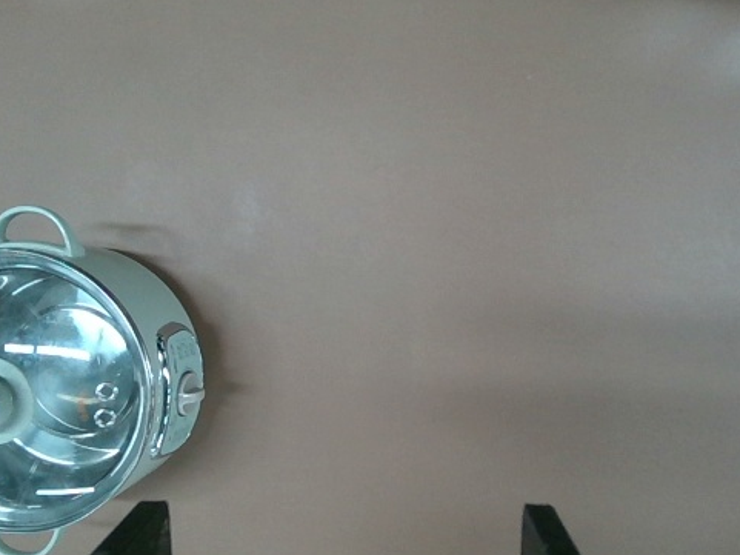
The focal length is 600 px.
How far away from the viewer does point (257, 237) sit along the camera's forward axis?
62.0 cm

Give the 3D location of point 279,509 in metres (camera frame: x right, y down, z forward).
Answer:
(-0.097, 0.248, 0.624)

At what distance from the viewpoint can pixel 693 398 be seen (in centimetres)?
59.8

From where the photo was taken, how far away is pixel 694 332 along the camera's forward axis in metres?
0.60

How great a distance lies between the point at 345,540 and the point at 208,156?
428mm

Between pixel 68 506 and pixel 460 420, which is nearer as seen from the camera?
pixel 68 506

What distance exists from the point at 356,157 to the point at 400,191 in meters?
0.06

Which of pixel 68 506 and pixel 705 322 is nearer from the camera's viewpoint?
pixel 68 506

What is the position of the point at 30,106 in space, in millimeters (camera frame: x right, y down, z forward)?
(-351, -176, 630)

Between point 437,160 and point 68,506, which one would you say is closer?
point 68,506

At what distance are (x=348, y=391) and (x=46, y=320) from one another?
29.9cm

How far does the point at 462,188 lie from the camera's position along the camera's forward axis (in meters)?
0.61

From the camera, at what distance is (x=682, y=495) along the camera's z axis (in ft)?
1.97

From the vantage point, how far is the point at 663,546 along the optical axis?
0.60 m

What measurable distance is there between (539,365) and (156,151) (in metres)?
0.45

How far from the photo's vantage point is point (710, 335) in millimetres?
596

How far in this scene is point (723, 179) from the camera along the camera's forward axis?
23.34 inches

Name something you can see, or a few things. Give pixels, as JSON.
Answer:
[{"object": "glass lid", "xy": [33, 389]}]
